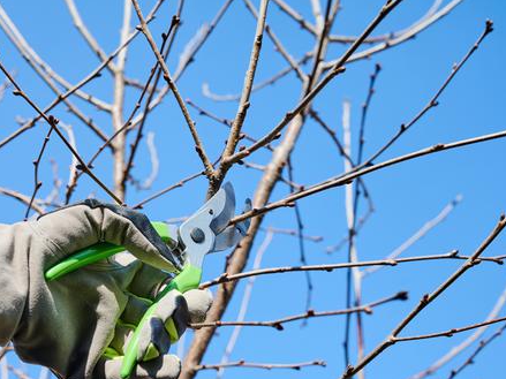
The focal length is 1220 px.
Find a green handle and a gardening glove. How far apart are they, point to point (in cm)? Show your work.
Green handle: at (96, 255), depth ≈ 94.8 cm
Gardening glove: at (77, 295), depth ≈ 96.8 cm
Difference in the image plane ≈ 3.6 cm
Depth difference = 96.8 - 94.8 = 2.0 cm
Total distance = √(difference in the image plane² + depth difference²) = √(3.6² + 2.0²) = 4.1 cm
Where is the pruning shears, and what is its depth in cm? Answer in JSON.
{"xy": [186, 245], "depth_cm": 101.8}
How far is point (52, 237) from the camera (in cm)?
92.0
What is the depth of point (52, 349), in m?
0.934
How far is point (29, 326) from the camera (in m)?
0.900
